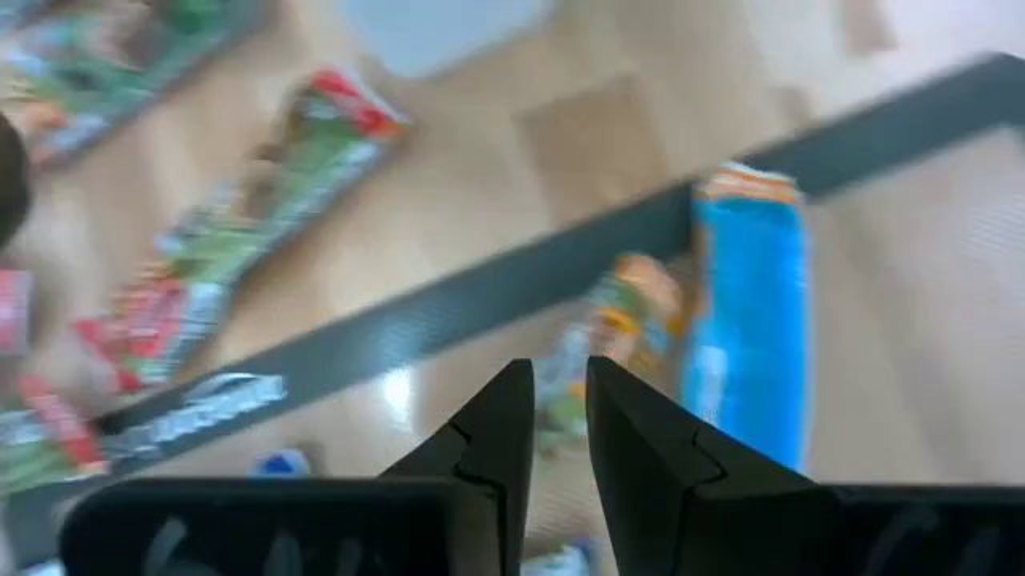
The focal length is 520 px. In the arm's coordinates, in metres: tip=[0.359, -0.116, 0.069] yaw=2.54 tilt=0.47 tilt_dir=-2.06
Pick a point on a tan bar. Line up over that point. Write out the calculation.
Tan bar: pixel (625, 320)
Spot straight below the gripper: (559, 372)
Error right in the picture ≈ 0.020 m
Error up in the picture ≈ 0.016 m
Picture right, in the arm's axes = (cos(yaw), sin(yaw)) = (cos(2.54), sin(2.54)) = (-0.824, 0.566)
Picture up, in the arm's axes = (-sin(yaw), cos(yaw)) = (-0.566, -0.824)
Move = error right × picture right + error up × picture up = 0.020 × (-0.824, 0.566) + 0.016 × (-0.566, -0.824) = (-0.026, -0.002) m
Target = tip + move = (0.359, -0.116) + (-0.026, -0.002) = (0.333, -0.118) m
Length of the move = √((-0.026)² + (-0.002)²) = 0.026 m
Lined up to begin with (within 0.02 m)? 0.026 ≥ 0.02, so no
